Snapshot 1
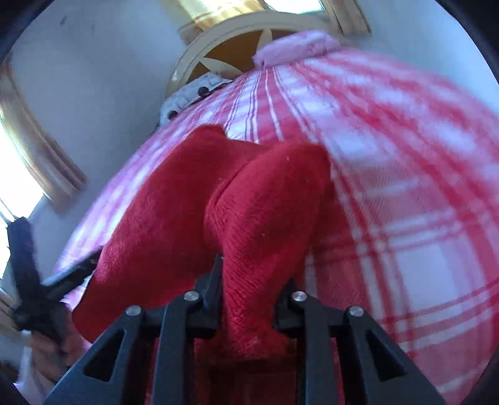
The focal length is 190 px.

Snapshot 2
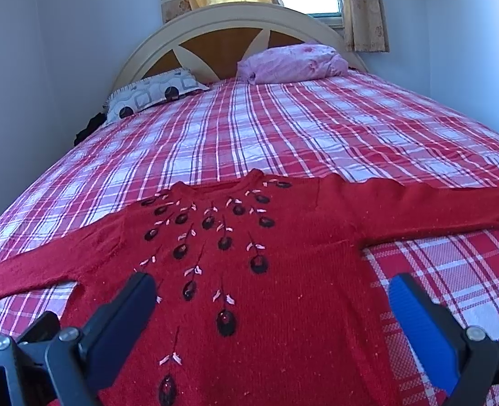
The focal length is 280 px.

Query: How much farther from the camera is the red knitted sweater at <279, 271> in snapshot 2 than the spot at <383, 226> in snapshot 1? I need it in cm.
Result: 17.8 cm
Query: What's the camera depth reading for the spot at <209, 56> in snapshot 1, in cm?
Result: ~120.5 cm
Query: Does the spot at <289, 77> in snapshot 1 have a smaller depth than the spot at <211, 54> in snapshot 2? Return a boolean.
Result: true
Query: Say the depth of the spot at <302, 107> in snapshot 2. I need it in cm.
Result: ~86.5 cm
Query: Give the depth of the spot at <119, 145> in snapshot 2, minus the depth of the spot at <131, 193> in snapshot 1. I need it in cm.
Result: 43.0 cm
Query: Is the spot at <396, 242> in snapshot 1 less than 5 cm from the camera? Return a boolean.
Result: false
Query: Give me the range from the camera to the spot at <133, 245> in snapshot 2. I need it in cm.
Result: ~39.0 cm
